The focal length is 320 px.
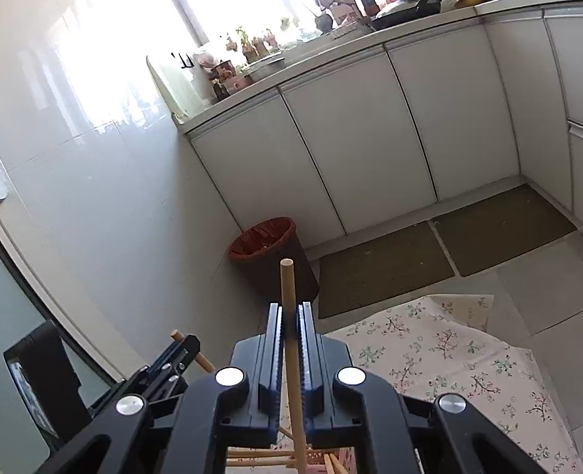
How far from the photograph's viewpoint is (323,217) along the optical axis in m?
1.29

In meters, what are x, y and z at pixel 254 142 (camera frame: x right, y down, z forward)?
(-0.137, -0.348, 1.154)

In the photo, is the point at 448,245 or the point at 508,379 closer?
the point at 508,379

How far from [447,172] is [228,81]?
1128 millimetres

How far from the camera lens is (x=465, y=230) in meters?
1.11

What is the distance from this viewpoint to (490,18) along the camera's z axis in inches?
29.23

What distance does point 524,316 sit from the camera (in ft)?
2.29

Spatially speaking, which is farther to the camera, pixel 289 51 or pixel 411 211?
pixel 289 51

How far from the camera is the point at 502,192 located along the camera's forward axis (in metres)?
1.15

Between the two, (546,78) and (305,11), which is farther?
(305,11)

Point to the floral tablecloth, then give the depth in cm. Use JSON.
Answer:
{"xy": [453, 360], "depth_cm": 46.7}

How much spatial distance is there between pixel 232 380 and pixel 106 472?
0.131ft

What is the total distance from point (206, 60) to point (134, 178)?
0.99 metres

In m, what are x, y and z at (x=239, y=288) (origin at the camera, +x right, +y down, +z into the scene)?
(-0.194, 0.193, 1.193)

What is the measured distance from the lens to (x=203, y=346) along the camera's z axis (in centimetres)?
87.9

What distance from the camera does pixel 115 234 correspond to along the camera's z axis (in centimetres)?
71.0

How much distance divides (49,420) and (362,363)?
1.724ft

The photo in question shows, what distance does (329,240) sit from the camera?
134.7cm
